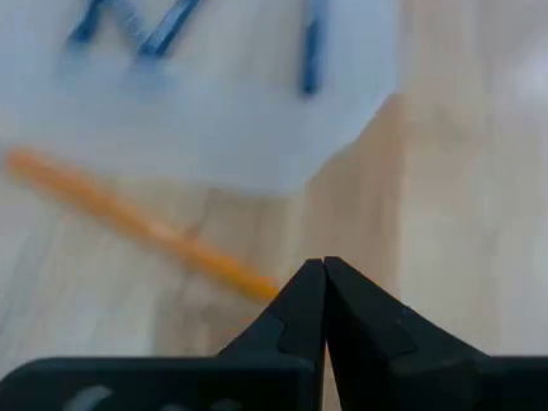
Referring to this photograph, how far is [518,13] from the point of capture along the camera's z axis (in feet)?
0.79

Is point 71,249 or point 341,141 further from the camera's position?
point 341,141

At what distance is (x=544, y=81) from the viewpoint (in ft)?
0.72

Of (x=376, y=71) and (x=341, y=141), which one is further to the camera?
(x=376, y=71)

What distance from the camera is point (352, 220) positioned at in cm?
16.3

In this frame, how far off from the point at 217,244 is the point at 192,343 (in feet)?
0.11

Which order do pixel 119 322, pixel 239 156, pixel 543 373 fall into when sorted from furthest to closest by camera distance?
pixel 239 156 > pixel 119 322 > pixel 543 373

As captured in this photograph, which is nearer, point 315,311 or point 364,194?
point 315,311

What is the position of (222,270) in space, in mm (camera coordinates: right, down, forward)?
(-18, 23, 144)

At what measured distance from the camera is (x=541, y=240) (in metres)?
0.18

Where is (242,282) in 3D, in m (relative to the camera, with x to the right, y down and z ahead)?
(-0.011, 0.027, 0.144)

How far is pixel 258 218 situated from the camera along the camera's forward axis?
0.15 meters

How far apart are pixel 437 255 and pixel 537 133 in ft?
0.31

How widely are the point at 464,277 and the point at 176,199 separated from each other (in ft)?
0.38

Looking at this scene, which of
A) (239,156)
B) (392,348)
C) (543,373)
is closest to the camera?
(543,373)

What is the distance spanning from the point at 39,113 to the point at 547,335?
8.40 inches

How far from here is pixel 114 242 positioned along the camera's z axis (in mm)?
141

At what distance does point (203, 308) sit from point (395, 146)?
108 millimetres

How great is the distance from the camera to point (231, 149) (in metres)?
0.16

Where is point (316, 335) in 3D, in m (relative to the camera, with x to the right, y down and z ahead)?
(0.007, 0.020, 0.065)

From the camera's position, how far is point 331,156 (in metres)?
0.17

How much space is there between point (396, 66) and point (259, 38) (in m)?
0.07

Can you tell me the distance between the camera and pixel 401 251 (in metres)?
0.16
